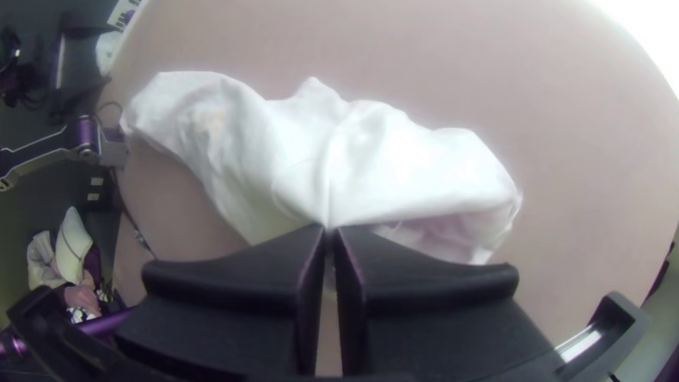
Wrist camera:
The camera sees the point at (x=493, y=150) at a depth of 22.7 cm.
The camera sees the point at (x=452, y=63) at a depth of 23.4 cm.
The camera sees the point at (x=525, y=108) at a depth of 21.3 cm.
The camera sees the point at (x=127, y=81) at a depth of 41.6 cm.
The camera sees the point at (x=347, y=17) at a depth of 26.4 cm.
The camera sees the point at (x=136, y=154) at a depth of 39.4 cm.
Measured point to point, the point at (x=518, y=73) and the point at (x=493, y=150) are 9.3 cm apart.
